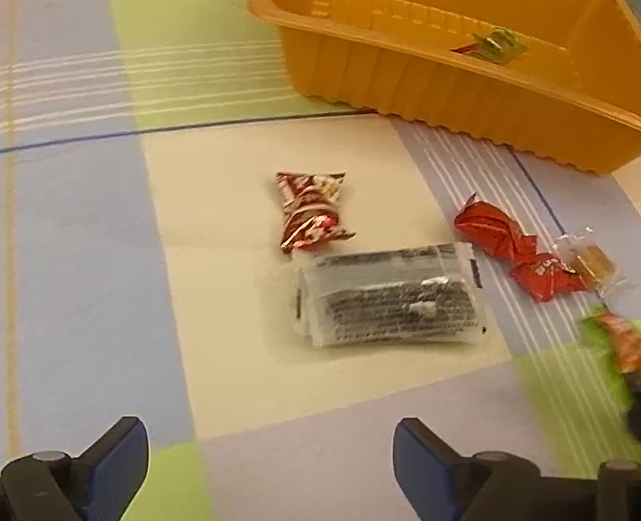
Give me the range from the camera to pixel (512, 223). Tell me briefly.
The camera is separated from pixel (512, 223) by 11.8 in.
depth from camera for pixel (462, 268)
Tell me briefly.
Relative to the camera, pixel (462, 268) sits at a depth of 10.6 in.
What's the depth to pixel (9, 290)? Tell me briefly.
The camera is separated from pixel (9, 290) by 9.4 in.
